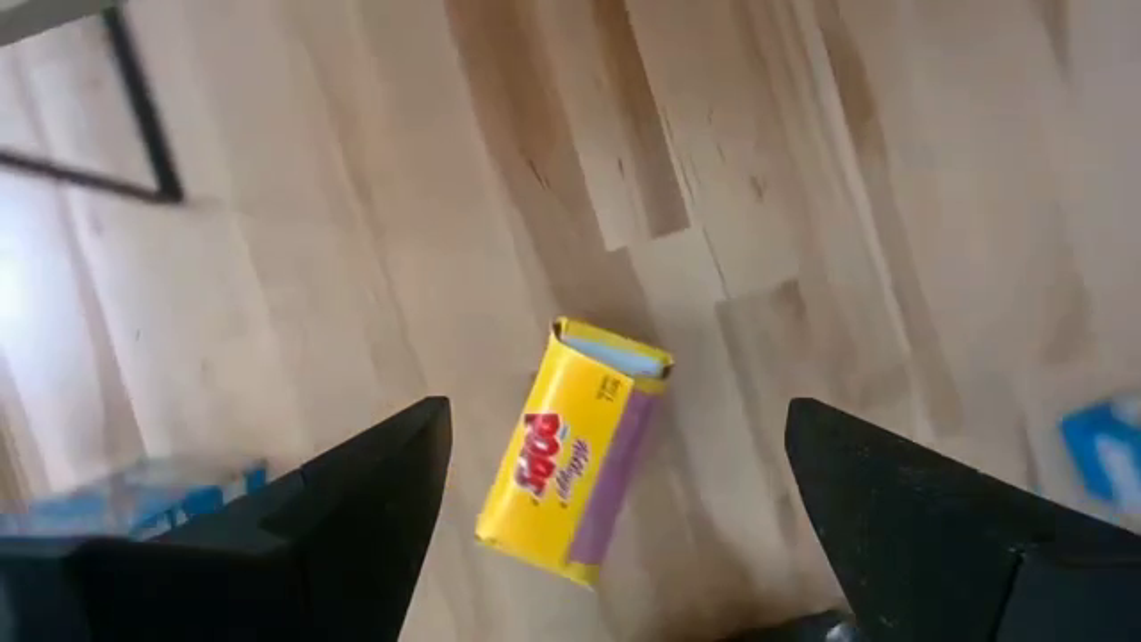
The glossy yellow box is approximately 4 cm in width.
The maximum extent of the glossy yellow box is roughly 7 cm.
